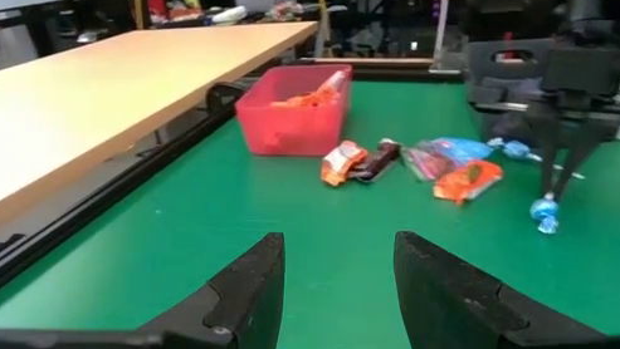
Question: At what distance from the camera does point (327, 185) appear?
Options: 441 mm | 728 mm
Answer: 441 mm

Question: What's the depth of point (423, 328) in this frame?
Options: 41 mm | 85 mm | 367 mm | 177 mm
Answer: 85 mm

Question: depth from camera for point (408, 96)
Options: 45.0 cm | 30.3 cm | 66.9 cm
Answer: 66.9 cm

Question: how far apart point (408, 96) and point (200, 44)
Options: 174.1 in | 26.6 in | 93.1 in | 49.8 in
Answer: 26.6 in

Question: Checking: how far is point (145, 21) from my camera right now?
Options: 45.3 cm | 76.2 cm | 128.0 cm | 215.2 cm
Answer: 215.2 cm

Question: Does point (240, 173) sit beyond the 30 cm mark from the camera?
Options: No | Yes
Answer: Yes

